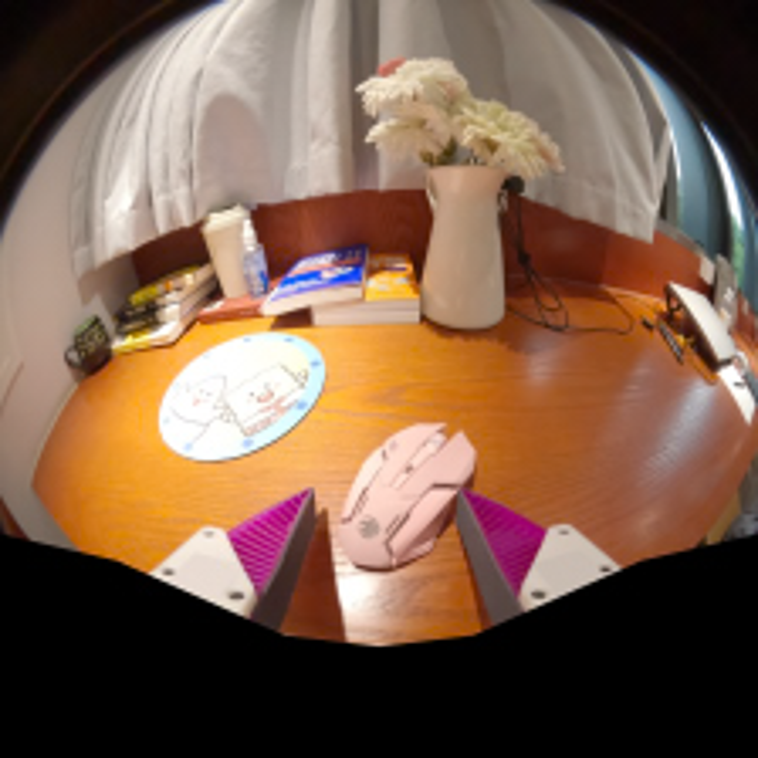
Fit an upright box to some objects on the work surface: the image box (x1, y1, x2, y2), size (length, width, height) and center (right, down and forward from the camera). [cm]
- pink computer mouse: [335, 423, 477, 568]; [11.4, 6.2, 4.0]; [2.1, 7.8, 18.7] cm

